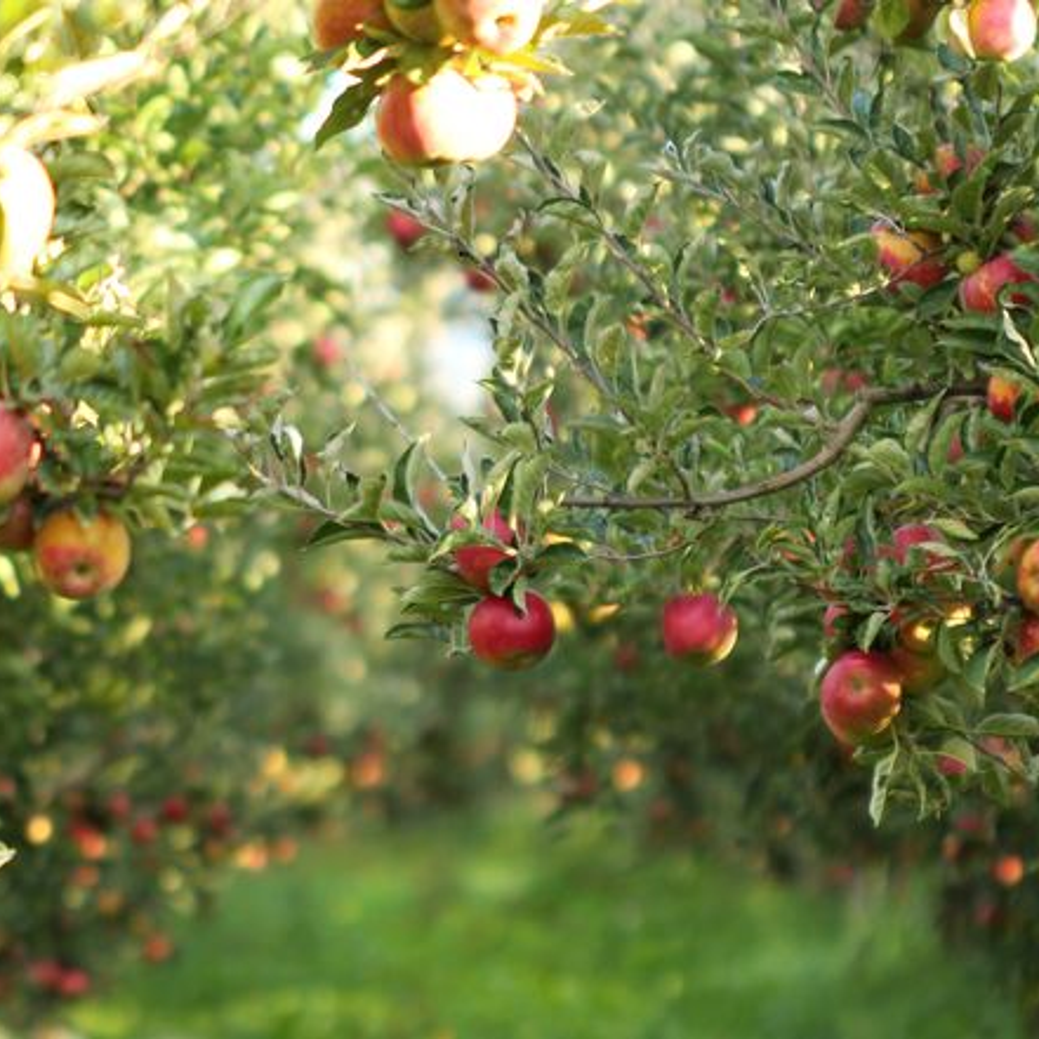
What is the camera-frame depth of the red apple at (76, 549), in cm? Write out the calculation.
Edge pixels: (32, 555), (131, 555)
Physical span across the view ≈ 12.4 cm
Span in pixels = 131 - 32 = 99 px
Focal length ≈ 2200 px
Distance = focal length × physical span / span in pixels = 2200 × 12.4 / 99 = 275.6 cm
